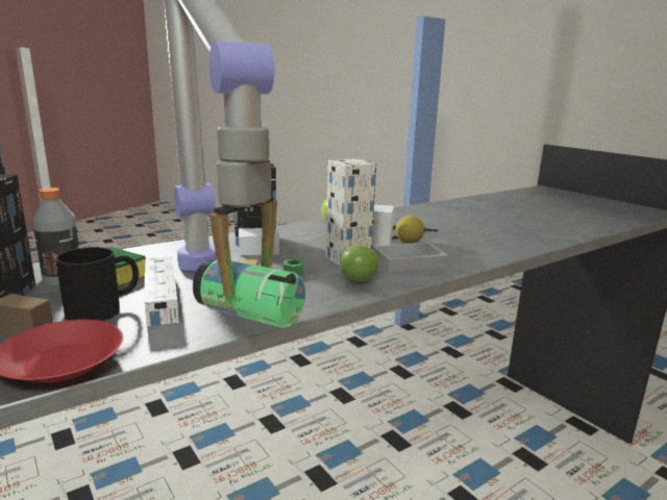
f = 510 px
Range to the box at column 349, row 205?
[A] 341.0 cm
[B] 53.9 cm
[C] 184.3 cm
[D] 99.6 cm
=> D
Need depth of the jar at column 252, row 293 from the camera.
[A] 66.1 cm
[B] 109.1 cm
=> A
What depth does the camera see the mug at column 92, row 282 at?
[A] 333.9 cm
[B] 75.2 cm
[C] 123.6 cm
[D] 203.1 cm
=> B
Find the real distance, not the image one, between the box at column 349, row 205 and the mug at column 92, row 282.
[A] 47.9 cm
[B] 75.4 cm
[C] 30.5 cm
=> A
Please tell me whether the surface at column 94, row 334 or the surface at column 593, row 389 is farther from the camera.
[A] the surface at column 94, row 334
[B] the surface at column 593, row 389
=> B
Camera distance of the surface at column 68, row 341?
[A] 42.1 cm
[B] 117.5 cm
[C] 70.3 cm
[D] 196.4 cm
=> C
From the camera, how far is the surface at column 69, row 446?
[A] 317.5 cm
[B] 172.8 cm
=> B
